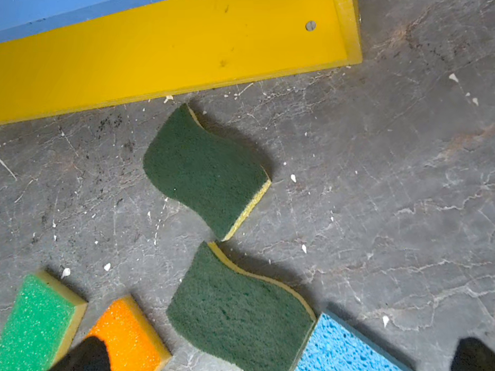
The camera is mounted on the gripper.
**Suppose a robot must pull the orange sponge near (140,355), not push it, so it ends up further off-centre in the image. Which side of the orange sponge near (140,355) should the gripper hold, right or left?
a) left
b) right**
a) left

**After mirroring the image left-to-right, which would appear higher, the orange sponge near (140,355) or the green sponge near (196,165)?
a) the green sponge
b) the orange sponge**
a) the green sponge

